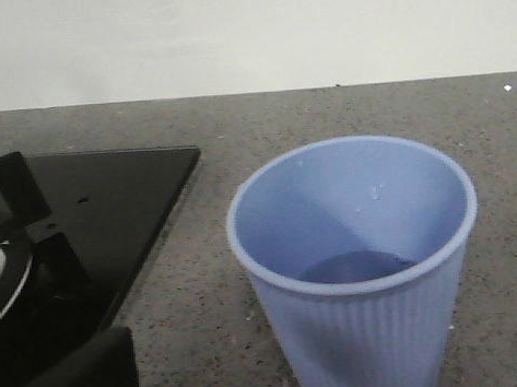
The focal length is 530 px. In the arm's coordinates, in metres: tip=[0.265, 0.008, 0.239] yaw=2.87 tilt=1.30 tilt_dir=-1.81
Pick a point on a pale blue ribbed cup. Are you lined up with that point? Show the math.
Pale blue ribbed cup: pixel (342, 213)
Going straight down, the gripper lands: below the image
Error right in the image ≈ 0.001 m
Error up in the image ≈ 0.105 m
Image right, in the arm's axes = (cos(yaw), sin(yaw)) = (cos(2.87), sin(2.87)) = (-0.963, 0.268)
Image up, in the arm's axes = (-sin(yaw), cos(yaw)) = (-0.268, -0.963)
Move = error right · image right + error up · image up = 0.001 · (-0.963, 0.268) + 0.105 · (-0.268, -0.963) = (-0.029, -0.101) m
Target = tip + move = (0.265, 0.008) + (-0.029, -0.101) = (0.236, -0.093) m
Distance to move = √((-0.029)² + (-0.101)²) = 0.105 m
Lined up (within 0.02 m)? 0.105 ≥ 0.02, so no
